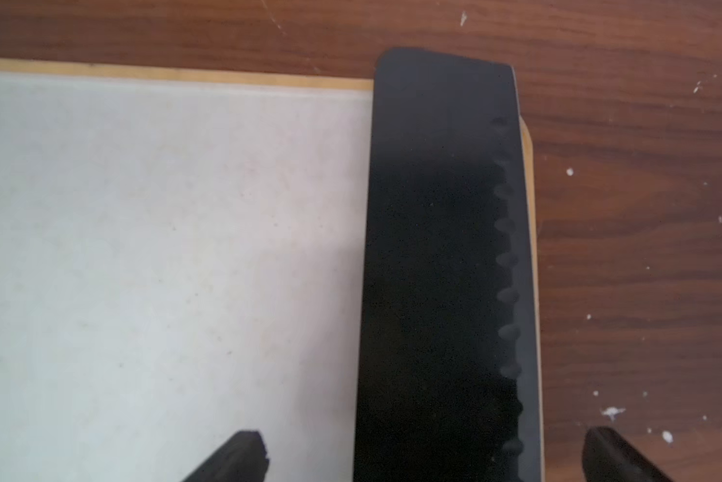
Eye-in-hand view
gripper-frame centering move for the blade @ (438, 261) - 10 mm right / 29 mm up.
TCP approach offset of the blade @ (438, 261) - 47 mm.
